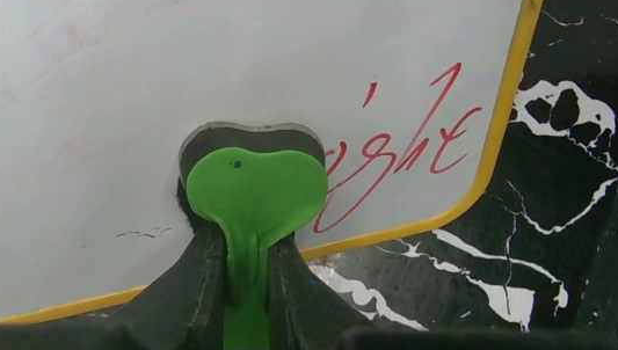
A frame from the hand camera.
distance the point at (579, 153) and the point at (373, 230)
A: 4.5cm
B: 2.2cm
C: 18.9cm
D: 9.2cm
D
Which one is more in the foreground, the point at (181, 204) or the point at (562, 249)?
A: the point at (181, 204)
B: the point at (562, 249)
A
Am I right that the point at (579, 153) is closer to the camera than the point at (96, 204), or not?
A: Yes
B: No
B
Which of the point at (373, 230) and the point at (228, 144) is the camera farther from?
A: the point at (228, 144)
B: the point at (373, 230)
B
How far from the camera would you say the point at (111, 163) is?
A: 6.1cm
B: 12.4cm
B
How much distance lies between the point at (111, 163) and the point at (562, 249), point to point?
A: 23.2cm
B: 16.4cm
B
